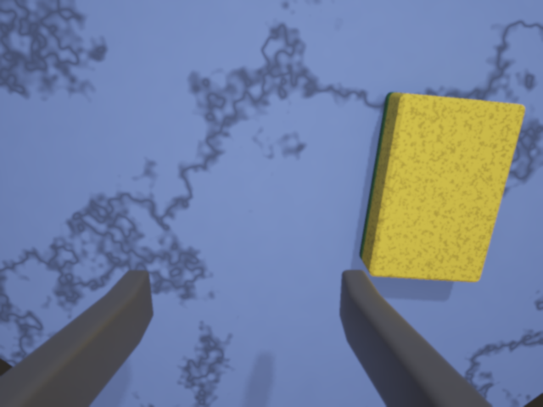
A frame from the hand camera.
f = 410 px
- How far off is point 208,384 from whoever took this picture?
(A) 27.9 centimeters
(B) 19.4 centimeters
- (A) 27.9 centimeters
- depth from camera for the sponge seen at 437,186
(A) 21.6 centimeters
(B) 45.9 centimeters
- (A) 21.6 centimeters
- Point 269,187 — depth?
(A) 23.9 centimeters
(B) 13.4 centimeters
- (A) 23.9 centimeters
